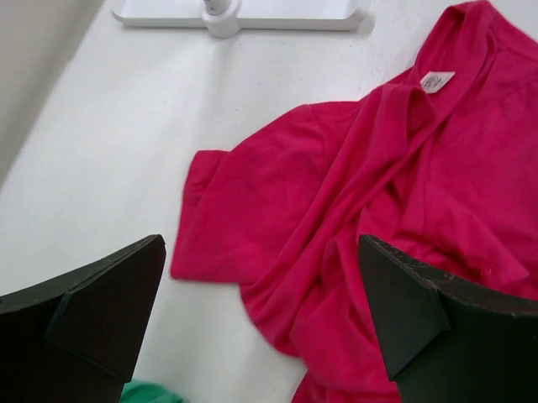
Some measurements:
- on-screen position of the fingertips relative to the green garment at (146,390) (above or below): above
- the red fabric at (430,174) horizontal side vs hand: right
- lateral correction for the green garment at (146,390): left
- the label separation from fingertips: 265 millimetres
